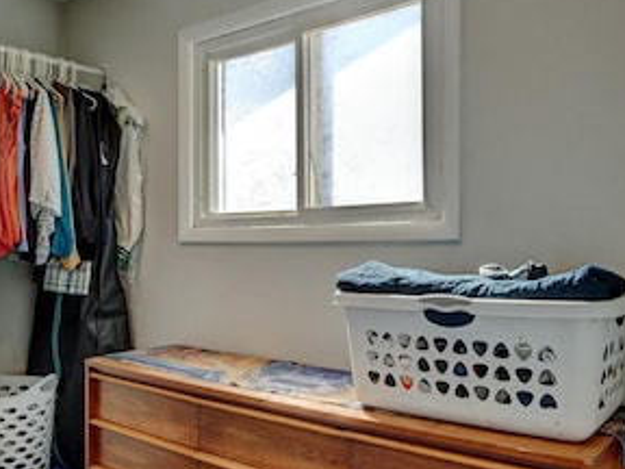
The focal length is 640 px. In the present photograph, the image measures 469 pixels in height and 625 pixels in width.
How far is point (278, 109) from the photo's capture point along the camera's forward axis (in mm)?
2502

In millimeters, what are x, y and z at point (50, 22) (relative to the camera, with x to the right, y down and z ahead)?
(-1343, -1077, 3160)

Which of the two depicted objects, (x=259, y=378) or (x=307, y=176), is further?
(x=307, y=176)

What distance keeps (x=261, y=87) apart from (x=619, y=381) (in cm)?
162

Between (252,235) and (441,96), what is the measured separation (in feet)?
2.76

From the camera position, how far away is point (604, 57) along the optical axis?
1786 millimetres

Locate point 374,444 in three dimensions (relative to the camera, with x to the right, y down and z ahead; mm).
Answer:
(143, 515, 1582)

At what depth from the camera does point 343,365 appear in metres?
2.19

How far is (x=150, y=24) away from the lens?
9.28 feet

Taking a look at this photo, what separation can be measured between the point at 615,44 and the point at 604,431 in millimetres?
971

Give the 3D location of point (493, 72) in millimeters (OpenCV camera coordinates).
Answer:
(512, -466, 1955)

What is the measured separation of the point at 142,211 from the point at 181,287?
16.6 inches

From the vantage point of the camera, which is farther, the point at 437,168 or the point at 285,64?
the point at 285,64

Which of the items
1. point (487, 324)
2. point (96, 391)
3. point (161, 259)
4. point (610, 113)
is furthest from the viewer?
point (161, 259)

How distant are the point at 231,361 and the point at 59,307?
101cm

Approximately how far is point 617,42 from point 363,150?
81 cm

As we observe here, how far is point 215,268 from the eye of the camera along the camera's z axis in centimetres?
256

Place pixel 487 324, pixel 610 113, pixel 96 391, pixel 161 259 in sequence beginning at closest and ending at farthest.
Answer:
pixel 487 324 → pixel 610 113 → pixel 96 391 → pixel 161 259

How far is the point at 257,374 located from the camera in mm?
2077

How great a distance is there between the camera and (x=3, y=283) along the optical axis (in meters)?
2.88

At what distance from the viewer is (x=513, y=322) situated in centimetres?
142

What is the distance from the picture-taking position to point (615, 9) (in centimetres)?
177
